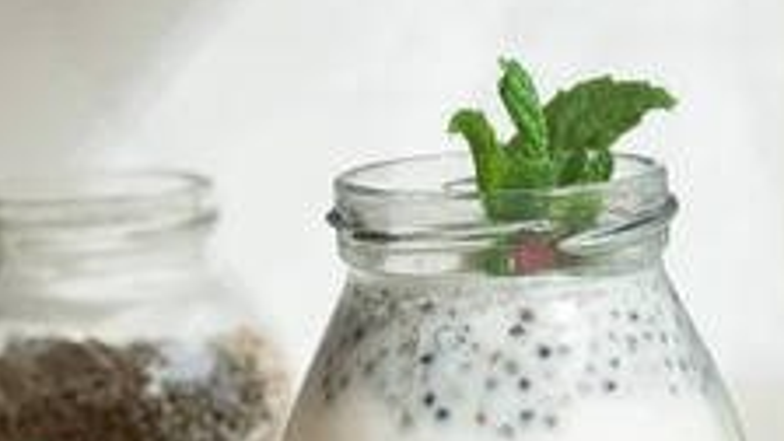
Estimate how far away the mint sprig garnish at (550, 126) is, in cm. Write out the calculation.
Endpoints: (448, 130), (675, 101)
Physical size ≈ 3.8 cm
Apparent size = √((675 - 448)² + (130 - 101)²) = 229 px
Focal length ≈ 4370 px
Depth = focal length · physical size / apparent size = 4370 · 3.8 / 229 = 72.5 cm
